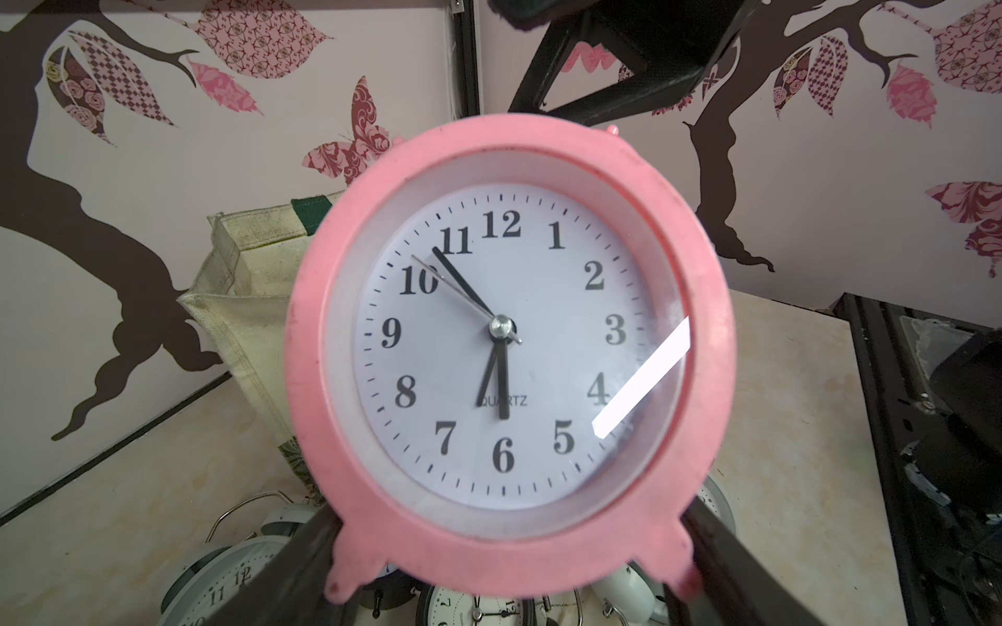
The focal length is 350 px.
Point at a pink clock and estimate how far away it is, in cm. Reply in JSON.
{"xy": [509, 333], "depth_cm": 8.5}
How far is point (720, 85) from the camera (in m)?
0.53
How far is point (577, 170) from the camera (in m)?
0.09
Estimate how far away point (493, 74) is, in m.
0.73
